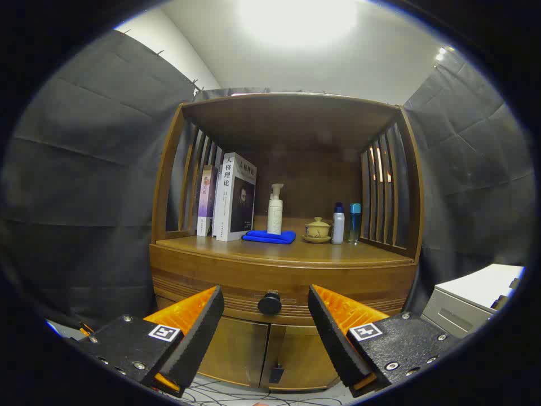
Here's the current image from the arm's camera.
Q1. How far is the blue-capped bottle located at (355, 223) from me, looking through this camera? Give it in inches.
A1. 21.0

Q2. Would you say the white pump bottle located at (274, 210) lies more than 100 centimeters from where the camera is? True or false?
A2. false

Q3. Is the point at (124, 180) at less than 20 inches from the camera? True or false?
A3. false

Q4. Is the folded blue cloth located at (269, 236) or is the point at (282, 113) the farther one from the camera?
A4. folded blue cloth located at (269, 236)

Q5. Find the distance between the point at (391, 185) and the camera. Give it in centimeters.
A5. 38.5

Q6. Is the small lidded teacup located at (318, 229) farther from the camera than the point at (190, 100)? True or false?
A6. false

